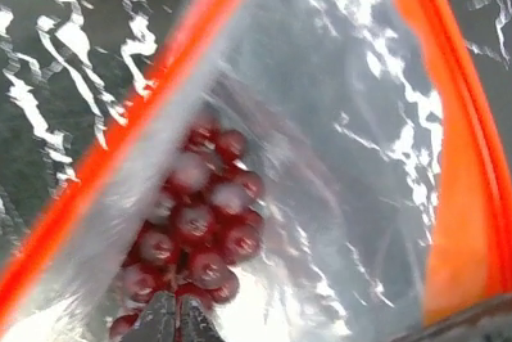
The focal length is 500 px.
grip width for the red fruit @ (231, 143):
1.9 centimeters.
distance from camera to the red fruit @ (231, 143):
29.8 centimeters.
